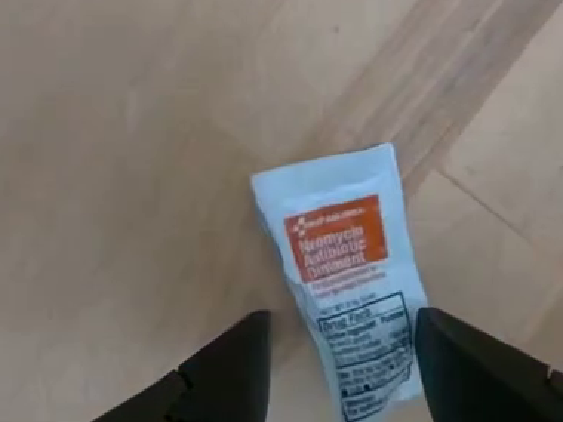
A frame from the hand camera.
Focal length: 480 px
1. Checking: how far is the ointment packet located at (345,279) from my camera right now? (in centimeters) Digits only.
10.8
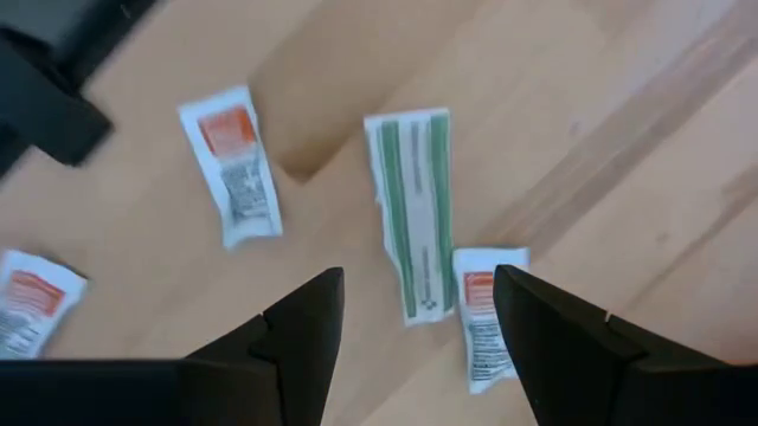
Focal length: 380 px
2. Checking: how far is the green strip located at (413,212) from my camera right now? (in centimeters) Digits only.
16.2
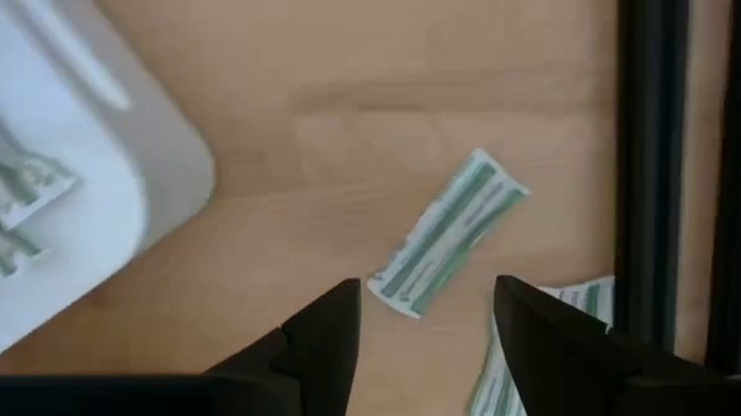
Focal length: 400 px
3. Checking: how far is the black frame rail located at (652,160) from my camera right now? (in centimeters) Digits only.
18.3
